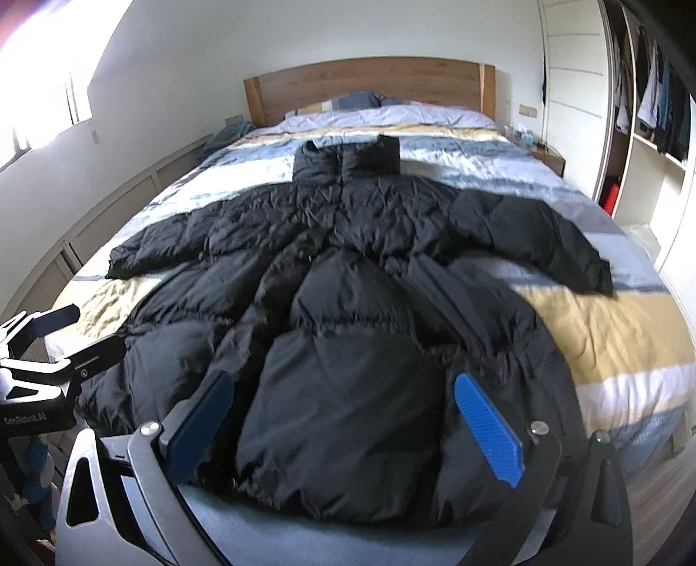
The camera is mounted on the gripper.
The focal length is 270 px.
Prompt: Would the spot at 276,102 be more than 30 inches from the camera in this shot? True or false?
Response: True

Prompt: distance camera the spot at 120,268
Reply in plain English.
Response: About 17.7 inches.

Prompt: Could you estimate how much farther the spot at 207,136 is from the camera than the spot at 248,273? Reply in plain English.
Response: Estimated 57.3 inches.

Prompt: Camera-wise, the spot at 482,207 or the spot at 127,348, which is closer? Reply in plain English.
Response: The spot at 127,348, I think.

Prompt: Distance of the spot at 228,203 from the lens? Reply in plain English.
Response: Maybe 22.8 inches.

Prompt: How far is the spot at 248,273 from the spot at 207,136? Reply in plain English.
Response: The distance is about 87.5 inches.

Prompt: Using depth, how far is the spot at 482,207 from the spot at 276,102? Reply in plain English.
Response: Roughly 74.8 inches.

